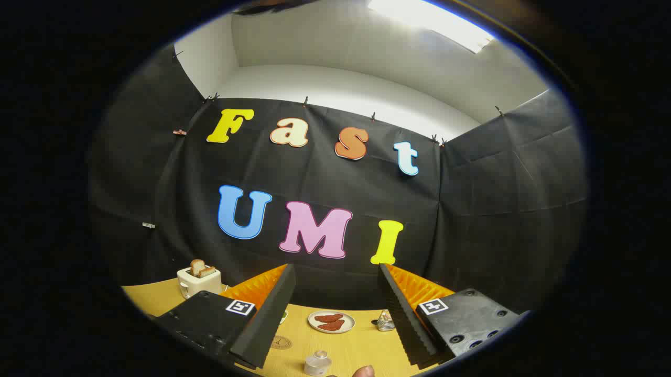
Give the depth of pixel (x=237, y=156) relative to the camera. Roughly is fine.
Looking through the camera, pixel (x=237, y=156) is about 87 cm away.
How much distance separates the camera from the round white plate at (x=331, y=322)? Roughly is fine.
The round white plate at (x=331, y=322) appears at a camera distance of 54 cm.
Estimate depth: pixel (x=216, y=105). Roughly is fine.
Relative to the camera, pixel (x=216, y=105) sits at a depth of 93 cm.
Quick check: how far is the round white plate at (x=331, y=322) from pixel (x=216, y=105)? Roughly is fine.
The 3D distance between the round white plate at (x=331, y=322) and pixel (x=216, y=105) comes to 181 cm.
